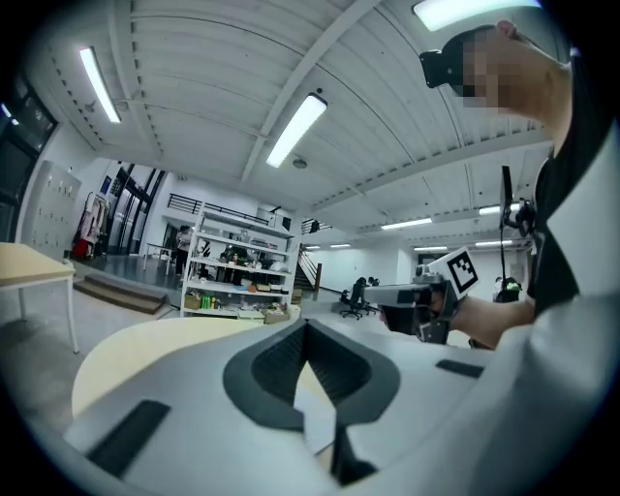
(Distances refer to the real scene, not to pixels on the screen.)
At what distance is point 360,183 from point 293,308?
2.74 metres

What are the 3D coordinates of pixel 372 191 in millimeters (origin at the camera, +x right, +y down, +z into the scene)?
(1165, -1039, 2470)

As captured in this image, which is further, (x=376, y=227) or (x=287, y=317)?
(x=376, y=227)

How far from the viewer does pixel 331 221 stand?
439.5 cm

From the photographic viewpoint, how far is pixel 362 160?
201.9 cm

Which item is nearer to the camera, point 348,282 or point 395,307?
point 395,307

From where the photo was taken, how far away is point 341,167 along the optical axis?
2.28 metres

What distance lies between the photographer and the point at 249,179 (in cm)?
298.7

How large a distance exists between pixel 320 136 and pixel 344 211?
2.49 meters

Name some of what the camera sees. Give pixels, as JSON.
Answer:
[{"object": "tabletop", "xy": [145, 344]}]

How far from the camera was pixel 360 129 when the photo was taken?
1.48 metres

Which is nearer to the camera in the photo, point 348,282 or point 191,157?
point 191,157

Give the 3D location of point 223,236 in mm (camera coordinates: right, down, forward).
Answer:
(-1656, -209, 2585)

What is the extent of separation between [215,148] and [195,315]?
9.711 feet

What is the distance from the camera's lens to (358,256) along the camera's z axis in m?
5.69

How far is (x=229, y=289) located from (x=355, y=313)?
11.207ft

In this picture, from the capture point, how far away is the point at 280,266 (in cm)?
289.9

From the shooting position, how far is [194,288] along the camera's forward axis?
225.1cm
